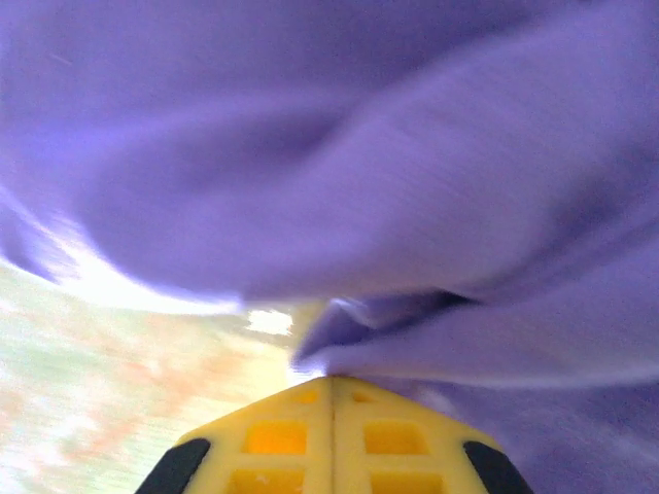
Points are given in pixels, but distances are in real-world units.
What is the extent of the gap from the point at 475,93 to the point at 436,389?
0.067 metres

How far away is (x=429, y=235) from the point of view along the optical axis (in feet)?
0.261

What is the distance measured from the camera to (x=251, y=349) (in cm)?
10.5

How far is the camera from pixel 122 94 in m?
0.087

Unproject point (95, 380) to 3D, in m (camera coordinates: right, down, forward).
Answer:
(-0.068, 0.039, 0.117)

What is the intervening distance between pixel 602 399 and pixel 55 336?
5.69 inches

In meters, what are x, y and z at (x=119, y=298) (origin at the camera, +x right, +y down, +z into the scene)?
(-0.055, 0.014, 0.105)

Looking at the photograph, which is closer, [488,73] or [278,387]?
[488,73]

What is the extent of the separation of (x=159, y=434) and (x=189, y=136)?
0.090 m

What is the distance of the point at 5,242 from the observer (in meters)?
0.101

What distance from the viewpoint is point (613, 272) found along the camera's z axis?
0.080 meters

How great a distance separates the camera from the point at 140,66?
0.277 ft

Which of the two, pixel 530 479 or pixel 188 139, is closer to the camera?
pixel 188 139

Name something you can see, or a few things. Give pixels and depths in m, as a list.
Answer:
- purple cloth (412, 207): 0.078 m

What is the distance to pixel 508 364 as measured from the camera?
8.6cm

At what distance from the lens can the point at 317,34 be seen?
0.079 metres

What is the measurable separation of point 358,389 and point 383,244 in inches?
1.19
